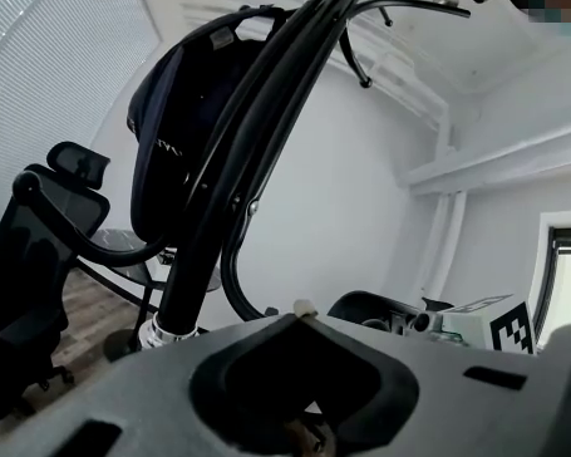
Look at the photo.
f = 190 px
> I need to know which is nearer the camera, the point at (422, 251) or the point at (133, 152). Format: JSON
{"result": "point at (133, 152)"}
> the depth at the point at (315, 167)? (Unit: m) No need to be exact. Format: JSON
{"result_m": 1.6}
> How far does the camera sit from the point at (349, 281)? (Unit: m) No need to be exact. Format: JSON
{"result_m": 1.6}
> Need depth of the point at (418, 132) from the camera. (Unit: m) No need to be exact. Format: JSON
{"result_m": 1.7}
